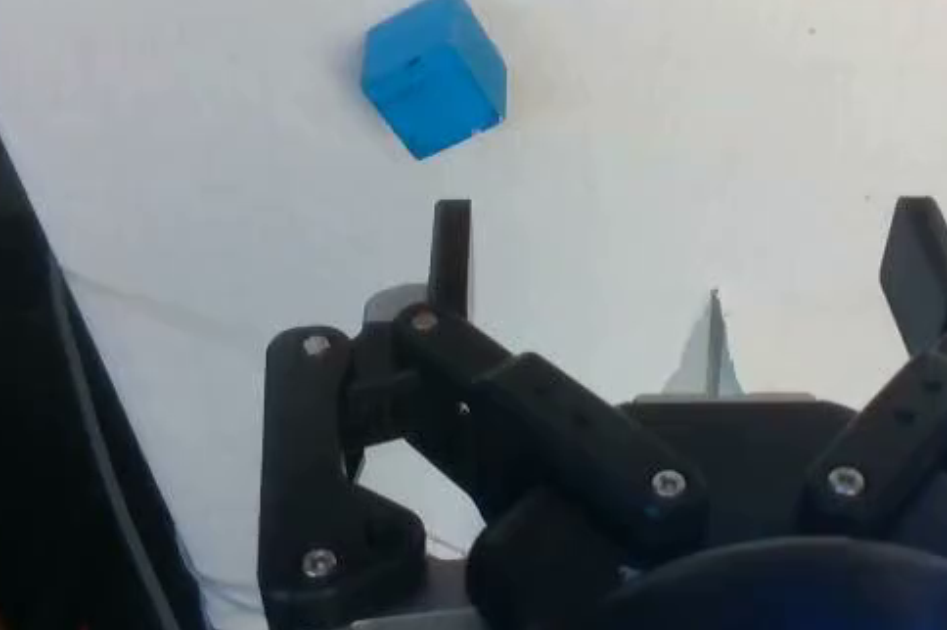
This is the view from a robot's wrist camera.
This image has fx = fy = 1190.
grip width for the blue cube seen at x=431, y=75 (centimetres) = 6.5
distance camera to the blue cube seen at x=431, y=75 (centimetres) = 53.7
